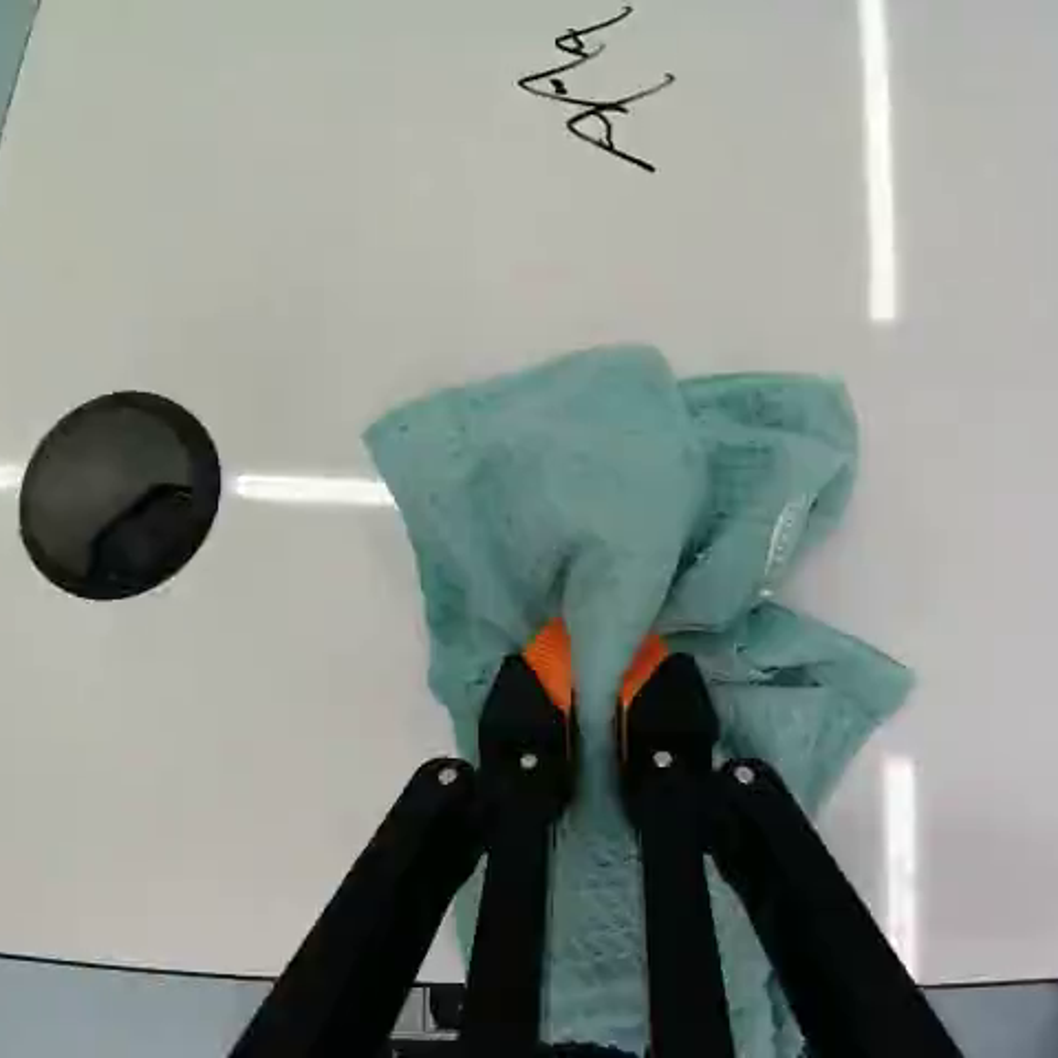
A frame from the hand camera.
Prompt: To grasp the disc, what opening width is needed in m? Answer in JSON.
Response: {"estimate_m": 0.090}

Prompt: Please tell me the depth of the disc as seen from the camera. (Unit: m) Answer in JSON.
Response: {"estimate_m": 0.221}

